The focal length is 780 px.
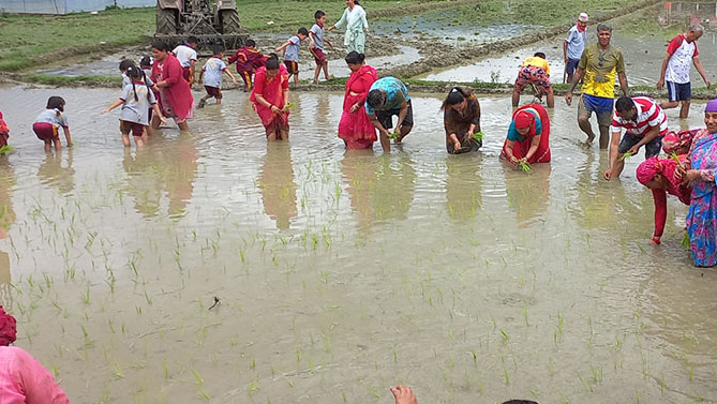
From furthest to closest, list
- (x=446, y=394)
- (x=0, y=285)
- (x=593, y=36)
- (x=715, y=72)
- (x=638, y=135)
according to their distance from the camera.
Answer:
(x=593, y=36)
(x=715, y=72)
(x=638, y=135)
(x=0, y=285)
(x=446, y=394)

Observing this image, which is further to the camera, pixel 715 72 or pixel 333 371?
pixel 715 72

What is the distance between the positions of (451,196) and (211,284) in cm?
290

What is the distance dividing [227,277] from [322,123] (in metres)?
6.05

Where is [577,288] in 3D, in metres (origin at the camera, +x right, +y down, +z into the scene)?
(1.62, 0.65, 5.62)

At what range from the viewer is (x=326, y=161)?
9.61 meters

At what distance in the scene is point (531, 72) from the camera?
34.4 feet

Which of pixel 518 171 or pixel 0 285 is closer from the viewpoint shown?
pixel 0 285

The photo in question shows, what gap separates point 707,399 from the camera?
416 cm

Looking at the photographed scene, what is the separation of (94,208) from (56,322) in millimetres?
2720

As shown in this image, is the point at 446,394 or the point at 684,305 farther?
the point at 684,305

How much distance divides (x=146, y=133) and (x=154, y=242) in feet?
14.6

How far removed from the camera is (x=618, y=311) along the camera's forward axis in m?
5.23

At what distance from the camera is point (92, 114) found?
1315 cm

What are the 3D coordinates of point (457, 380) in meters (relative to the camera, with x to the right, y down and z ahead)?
(0.58, 1.03, 4.49)

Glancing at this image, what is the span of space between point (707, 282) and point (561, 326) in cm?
144

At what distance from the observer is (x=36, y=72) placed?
706 inches

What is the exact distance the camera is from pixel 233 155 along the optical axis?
33.1 feet

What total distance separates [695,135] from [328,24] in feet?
69.0

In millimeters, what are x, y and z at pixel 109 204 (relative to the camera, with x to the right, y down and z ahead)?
(-2452, 10, 8252)

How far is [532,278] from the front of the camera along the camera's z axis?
19.2 ft

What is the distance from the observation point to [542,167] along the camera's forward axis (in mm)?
8806

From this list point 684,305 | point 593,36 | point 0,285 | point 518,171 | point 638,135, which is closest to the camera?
point 684,305
